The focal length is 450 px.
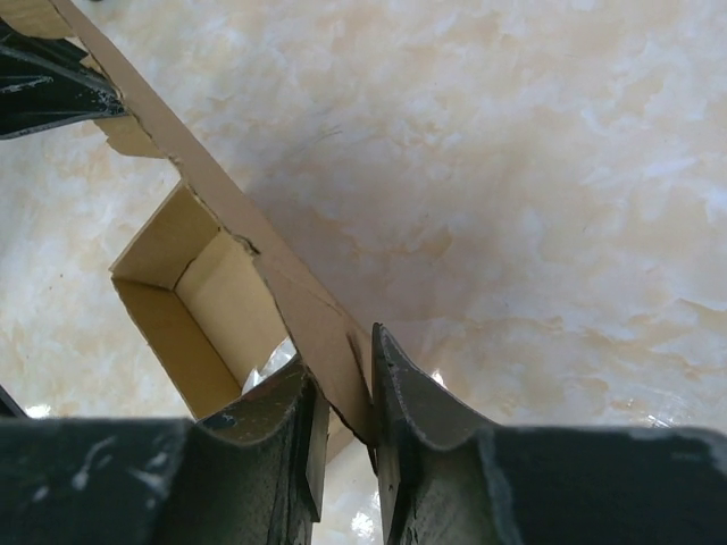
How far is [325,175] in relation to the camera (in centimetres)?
30.2

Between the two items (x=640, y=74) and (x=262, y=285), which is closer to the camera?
(x=640, y=74)

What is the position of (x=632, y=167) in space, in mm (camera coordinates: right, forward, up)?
(142, 232, 57)

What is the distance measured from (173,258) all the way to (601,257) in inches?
10.64

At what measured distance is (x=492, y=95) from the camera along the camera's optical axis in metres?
0.268

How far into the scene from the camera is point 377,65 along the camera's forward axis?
30.3cm

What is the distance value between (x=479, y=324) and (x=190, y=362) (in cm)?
18.1

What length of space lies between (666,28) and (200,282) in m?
0.327

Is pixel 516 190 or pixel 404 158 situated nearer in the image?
pixel 516 190

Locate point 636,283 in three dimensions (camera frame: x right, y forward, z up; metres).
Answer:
(0.137, 0.222, -0.004)

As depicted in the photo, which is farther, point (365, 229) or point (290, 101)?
point (290, 101)

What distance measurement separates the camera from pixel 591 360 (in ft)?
0.733

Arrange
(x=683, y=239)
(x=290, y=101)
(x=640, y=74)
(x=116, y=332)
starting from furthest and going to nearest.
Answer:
(x=116, y=332) > (x=290, y=101) > (x=640, y=74) > (x=683, y=239)

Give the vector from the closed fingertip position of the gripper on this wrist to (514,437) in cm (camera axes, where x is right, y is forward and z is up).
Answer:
(1.5, -11.6, 0.8)

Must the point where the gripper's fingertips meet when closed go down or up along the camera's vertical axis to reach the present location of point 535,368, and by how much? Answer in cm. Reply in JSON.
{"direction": "down", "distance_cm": 2.8}

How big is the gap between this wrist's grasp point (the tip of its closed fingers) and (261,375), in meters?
0.160

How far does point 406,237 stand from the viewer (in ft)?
0.894

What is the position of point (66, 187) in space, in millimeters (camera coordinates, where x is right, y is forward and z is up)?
(-273, 405, 81)

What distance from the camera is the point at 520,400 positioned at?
232 mm

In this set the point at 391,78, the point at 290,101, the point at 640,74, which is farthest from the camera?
the point at 290,101

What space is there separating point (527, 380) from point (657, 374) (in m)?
0.059

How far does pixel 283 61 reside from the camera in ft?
1.099

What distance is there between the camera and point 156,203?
358 mm

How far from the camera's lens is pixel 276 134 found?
0.325 metres

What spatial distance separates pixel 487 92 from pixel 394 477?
0.256 m

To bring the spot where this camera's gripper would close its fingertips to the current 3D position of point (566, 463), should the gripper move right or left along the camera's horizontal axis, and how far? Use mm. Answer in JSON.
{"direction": "right", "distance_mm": 18}
